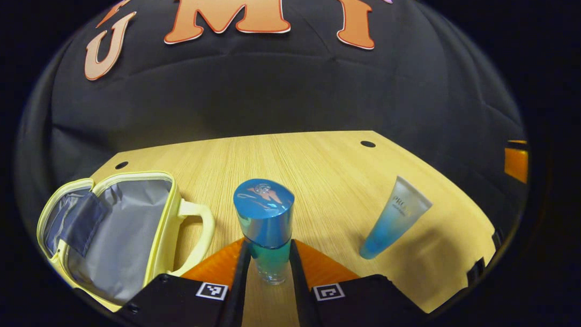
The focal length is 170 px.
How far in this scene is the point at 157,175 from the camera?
0.782ft

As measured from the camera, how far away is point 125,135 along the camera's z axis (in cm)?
42.6

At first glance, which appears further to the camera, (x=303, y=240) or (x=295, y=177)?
(x=295, y=177)

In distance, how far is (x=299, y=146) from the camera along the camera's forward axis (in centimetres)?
51.5

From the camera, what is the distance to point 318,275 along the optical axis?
0.081m

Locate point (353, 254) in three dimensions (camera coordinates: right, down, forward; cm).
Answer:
(9.3, 14.3, 19.8)

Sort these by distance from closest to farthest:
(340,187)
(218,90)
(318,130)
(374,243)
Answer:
(374,243), (340,187), (218,90), (318,130)

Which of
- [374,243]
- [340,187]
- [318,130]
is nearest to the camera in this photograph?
[374,243]

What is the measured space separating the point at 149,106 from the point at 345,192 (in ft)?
2.114

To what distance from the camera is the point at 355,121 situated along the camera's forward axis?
0.630m

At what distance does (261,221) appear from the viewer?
85mm

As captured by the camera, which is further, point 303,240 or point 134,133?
point 134,133

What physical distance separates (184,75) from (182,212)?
449 millimetres

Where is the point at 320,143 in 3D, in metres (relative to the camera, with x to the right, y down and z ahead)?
(0.097, -0.070, 0.538)

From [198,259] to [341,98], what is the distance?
627mm

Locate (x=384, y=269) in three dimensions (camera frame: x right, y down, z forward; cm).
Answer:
(13.8, 16.4, 17.0)

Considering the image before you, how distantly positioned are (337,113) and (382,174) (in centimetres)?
31.6

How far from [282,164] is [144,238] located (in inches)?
13.57

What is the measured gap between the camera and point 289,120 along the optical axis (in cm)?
56.8

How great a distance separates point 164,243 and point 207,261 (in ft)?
0.353

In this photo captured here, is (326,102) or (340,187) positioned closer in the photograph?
(340,187)

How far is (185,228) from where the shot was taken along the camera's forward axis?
8.50 inches

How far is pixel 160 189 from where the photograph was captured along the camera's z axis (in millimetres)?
247
